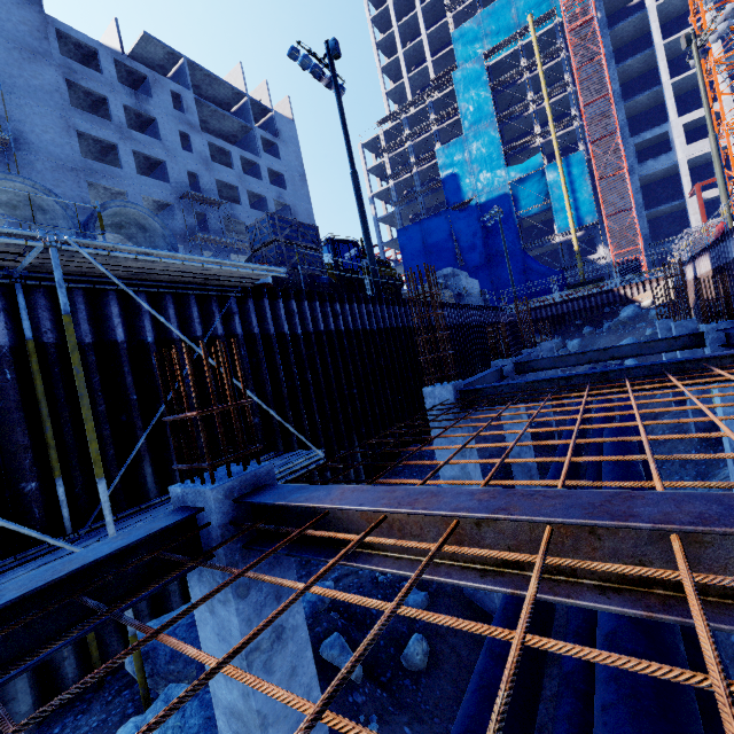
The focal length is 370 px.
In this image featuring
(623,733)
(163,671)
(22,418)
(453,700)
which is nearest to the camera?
(623,733)

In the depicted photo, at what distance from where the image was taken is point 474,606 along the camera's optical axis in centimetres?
704

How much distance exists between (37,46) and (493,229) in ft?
148

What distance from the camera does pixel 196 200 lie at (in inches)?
1389

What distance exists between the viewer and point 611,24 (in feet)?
139

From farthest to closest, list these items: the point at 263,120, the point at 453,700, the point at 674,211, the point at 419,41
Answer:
1. the point at 419,41
2. the point at 263,120
3. the point at 674,211
4. the point at 453,700

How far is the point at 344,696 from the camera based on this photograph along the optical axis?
492 cm

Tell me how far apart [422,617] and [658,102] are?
194 feet

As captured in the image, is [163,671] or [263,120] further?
[263,120]

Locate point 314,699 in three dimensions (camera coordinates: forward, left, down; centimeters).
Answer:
(314, 45, 284)

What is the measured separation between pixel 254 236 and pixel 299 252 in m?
1.51

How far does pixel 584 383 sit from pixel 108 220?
9733mm

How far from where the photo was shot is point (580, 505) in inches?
64.6

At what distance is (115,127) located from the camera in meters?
30.6

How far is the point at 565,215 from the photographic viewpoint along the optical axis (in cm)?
4200

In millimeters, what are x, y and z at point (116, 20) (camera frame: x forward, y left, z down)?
(36625, 25008, -34622)

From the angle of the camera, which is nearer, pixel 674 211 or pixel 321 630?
pixel 321 630

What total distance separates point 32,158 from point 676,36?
58616mm

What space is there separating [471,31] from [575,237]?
3252cm

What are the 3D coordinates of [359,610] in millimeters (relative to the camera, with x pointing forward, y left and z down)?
(6578, 134, 4368)

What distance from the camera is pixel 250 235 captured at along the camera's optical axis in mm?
11938

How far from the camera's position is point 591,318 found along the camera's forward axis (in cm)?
3644

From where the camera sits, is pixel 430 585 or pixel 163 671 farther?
pixel 430 585
